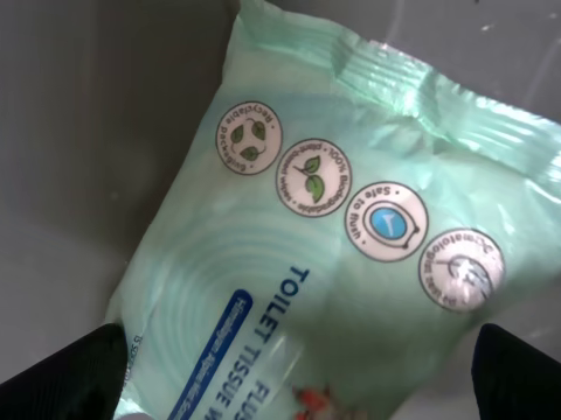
What move in the plane normal to the approach direction makes the tool tip face the green packet near <383, 203> head-on?
Go 2.0 centimeters to the right and 3.8 centimeters up.
How far does the camera sit from the green packet near <383, 203>?
Close to 8.0 centimeters.
